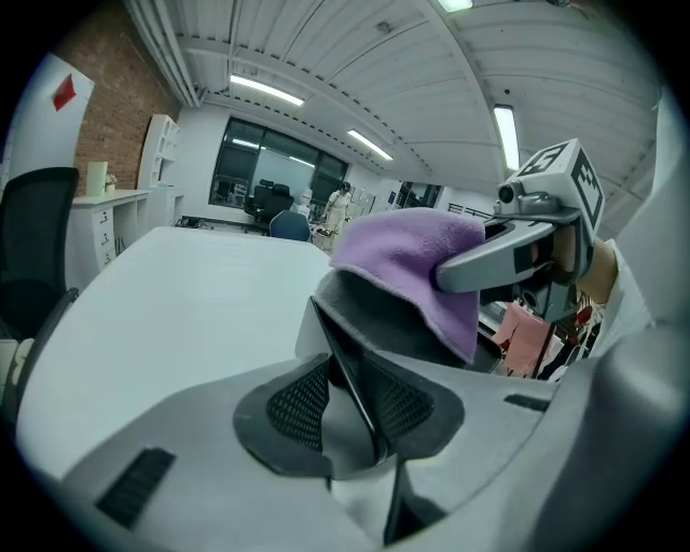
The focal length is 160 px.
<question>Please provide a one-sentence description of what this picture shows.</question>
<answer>A wide-angle view from a gripper shows a cloth held above a white table, with a second gripper bearing black-and-white markers nearby and an office-like room in the background.</answer>
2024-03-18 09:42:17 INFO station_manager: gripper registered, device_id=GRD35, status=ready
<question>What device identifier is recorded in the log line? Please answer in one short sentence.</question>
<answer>The recorded device identifier is GRD35.</answer>
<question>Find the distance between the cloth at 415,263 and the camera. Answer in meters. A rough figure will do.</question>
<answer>0.1 m.</answer>
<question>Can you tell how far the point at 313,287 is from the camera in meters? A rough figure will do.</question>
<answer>0.4 m.</answer>
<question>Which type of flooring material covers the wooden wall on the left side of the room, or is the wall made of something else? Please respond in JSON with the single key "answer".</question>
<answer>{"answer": "The wall on the left is not wooden; it appears to be made of brick."}</answer>
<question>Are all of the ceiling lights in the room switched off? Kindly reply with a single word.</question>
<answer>No</answer>
